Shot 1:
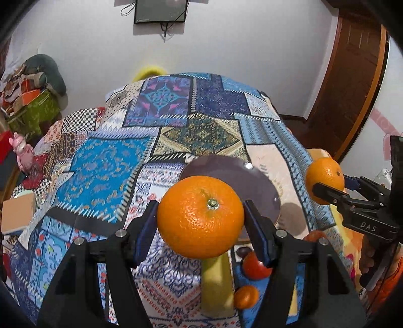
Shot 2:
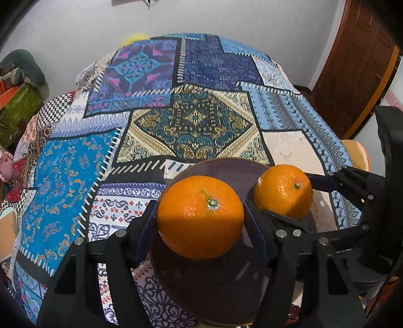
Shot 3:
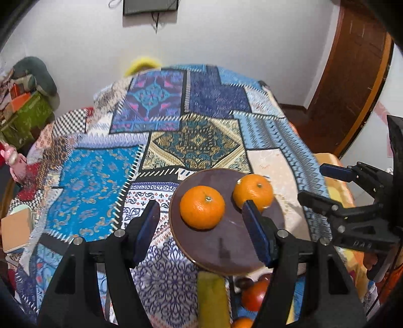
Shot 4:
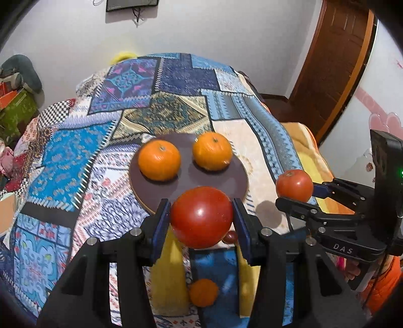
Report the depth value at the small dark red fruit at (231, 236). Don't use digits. nineteen centimetres
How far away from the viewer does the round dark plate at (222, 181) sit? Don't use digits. twenty-six centimetres
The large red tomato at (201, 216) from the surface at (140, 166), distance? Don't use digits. fifteen centimetres
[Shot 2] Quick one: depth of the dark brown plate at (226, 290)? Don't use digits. eleven centimetres
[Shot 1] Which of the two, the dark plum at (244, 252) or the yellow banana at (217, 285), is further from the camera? the dark plum
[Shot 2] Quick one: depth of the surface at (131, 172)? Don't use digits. eighteen centimetres
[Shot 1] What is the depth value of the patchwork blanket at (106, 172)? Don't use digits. twenty-eight centimetres
